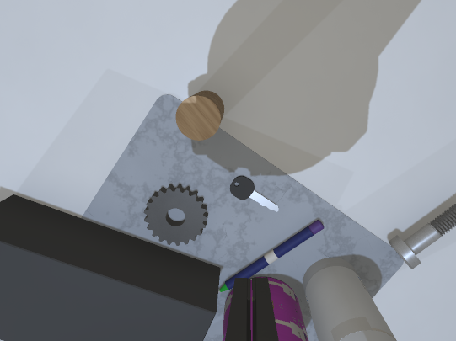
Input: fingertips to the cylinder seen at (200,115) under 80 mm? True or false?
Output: False.
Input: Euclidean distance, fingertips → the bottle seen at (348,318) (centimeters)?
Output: About 13.2 cm straight-line.
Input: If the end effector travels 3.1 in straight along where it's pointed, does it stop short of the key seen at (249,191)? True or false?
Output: True.
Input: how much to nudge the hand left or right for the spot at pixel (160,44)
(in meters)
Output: I'd say 0.072 m to the left.
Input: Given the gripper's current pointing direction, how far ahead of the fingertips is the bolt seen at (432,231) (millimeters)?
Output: Roughly 143 mm ahead of the tips.
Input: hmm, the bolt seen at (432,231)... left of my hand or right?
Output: Hmm, right.
